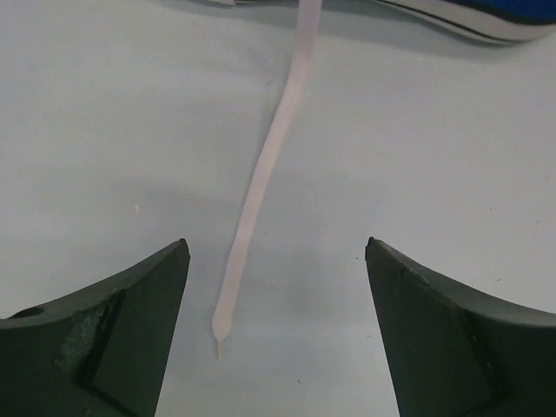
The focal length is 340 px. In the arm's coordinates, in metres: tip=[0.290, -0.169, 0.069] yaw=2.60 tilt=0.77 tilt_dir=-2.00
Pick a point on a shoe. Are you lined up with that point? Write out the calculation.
Shoe: at (489, 21)
Spot straight below the gripper: (288, 228)
Gap right in the image ≈ 0.098 m
Gap up in the image ≈ 0.105 m
Image right, in the arm's axes = (cos(yaw), sin(yaw)) = (cos(2.60), sin(2.60)) = (-0.857, 0.516)
Image up, in the arm's axes = (-sin(yaw), cos(yaw)) = (-0.516, -0.857)
Move = gap right · image right + gap up · image up = 0.098 · (-0.857, 0.516) + 0.105 · (-0.516, -0.857) = (-0.138, -0.039) m
New position = tip + move = (0.290, -0.169) + (-0.138, -0.039) = (0.152, -0.208) m
Distance to move = √((-0.138)² + (-0.039)²) = 0.143 m
Lined up (within 0.02 m)? 0.143 ≥ 0.02, so no
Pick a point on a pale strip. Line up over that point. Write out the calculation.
Pale strip: at (274, 145)
Spot straight below the gripper: (288, 228)
Gap right in the image ≈ -0.007 m
Gap up in the image ≈ 0.049 m
Image right, in the arm's axes = (cos(yaw), sin(yaw)) = (cos(2.60), sin(2.60)) = (-0.857, 0.516)
Image up, in the arm's axes = (-sin(yaw), cos(yaw)) = (-0.516, -0.857)
Move = gap right · image right + gap up · image up = -0.007 · (-0.857, 0.516) + 0.049 · (-0.516, -0.857) = (-0.019, -0.046) m
New position = tip + move = (0.290, -0.169) + (-0.019, -0.046) = (0.271, -0.215) m
Distance to move = √((-0.019)² + (-0.046)²) = 0.050 m
Lined up already (within 0.02 m)? 0.050 ≥ 0.02, so no
